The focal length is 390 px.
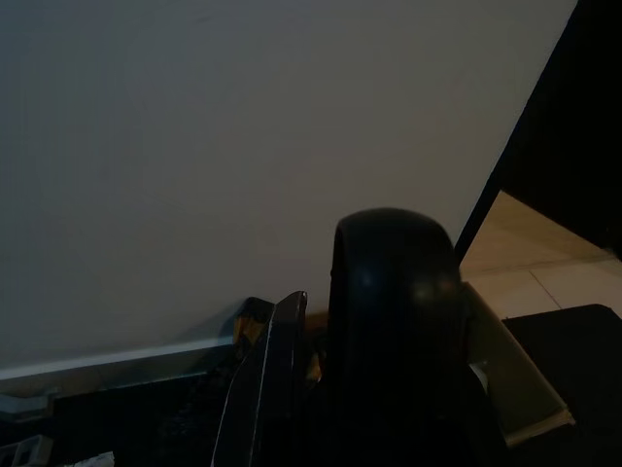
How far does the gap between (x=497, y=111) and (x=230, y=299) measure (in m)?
0.445

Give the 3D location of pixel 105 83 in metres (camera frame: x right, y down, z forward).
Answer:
(-0.181, -0.132, 0.357)

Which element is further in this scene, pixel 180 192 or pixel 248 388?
pixel 180 192

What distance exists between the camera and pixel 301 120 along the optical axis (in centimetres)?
42.7

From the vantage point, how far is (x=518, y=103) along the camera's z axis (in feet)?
1.605

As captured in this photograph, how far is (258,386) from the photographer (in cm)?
7.1

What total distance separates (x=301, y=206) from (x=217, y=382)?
25.2 cm

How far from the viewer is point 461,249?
0.656 meters

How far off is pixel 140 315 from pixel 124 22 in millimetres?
390

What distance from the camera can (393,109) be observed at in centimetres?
44.7

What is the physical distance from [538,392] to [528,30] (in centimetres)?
50.5

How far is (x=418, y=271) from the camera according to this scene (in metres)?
0.065

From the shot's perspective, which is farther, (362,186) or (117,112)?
(362,186)

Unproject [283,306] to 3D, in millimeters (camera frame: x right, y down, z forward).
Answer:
(-5, 20, 101)

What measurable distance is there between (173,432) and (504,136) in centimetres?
60.3

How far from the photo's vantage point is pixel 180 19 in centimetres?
33.8

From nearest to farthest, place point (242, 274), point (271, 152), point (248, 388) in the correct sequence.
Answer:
point (248, 388) → point (271, 152) → point (242, 274)

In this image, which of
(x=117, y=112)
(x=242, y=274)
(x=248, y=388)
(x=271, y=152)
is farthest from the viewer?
(x=242, y=274)

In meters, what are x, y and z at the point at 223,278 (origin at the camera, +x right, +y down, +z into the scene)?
(-0.115, 0.072, 0.554)

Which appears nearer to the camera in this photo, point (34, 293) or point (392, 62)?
point (392, 62)

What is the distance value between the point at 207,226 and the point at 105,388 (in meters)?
0.365

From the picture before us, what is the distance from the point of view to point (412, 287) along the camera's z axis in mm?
64

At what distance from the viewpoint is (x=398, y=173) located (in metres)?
0.512
